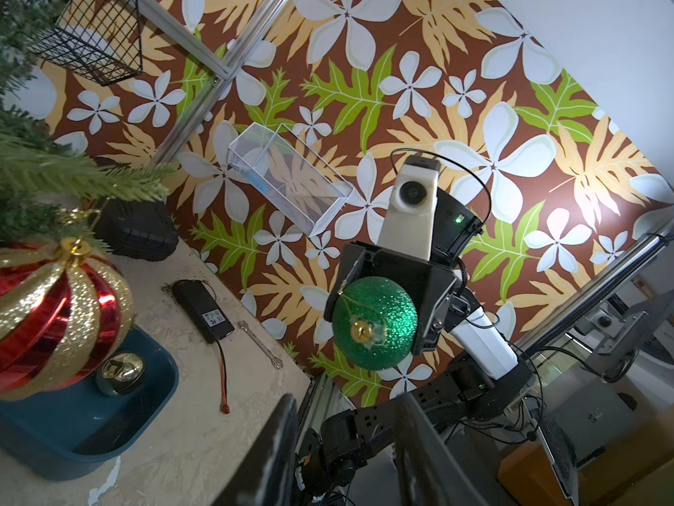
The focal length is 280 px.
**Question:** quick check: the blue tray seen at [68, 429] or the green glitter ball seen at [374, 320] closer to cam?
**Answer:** The green glitter ball

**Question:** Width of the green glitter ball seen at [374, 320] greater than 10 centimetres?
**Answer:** No

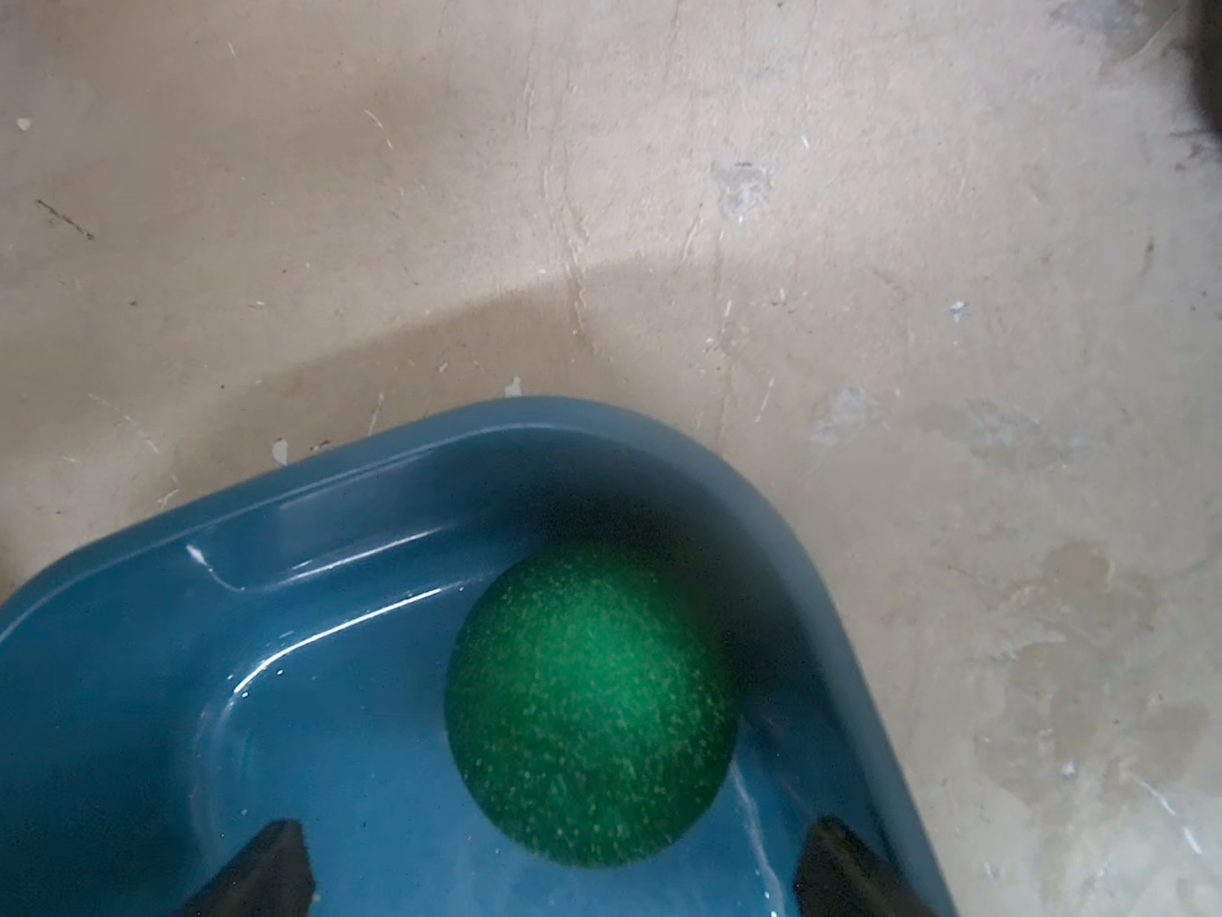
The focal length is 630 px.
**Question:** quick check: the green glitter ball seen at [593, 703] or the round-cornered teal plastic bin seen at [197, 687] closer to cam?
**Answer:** The green glitter ball

